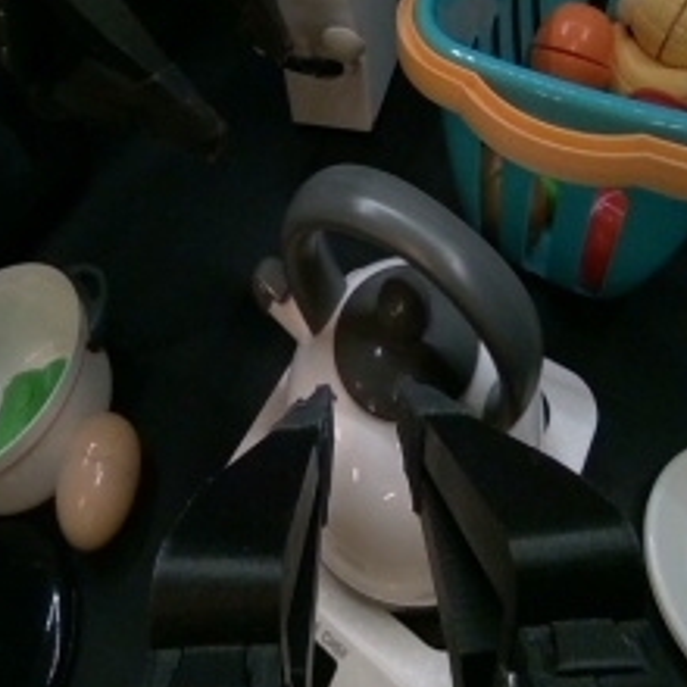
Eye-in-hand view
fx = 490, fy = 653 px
**Question:** State how much farther from the camera pixel (622, 401) is than pixel (407, 663). Measure in mm. A rough figure will do. Use a full sentence.
**Answer:** In this image, pixel (622, 401) is behind pixel (407, 663) by roughly 64 mm.

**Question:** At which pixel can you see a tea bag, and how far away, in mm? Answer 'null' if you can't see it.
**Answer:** null

**Question:** Find the kettle lid and give the pixel. Answer 'null' if you can't see it.
**Answer:** (385, 335)

**Question:** Looking at this photo, is pixel (566, 569) or pixel (457, 382) farther from where the picture was taken? Use a full sentence.
**Answer:** Between pixel (566, 569) and pixel (457, 382), the one lying at greater depth is pixel (457, 382).

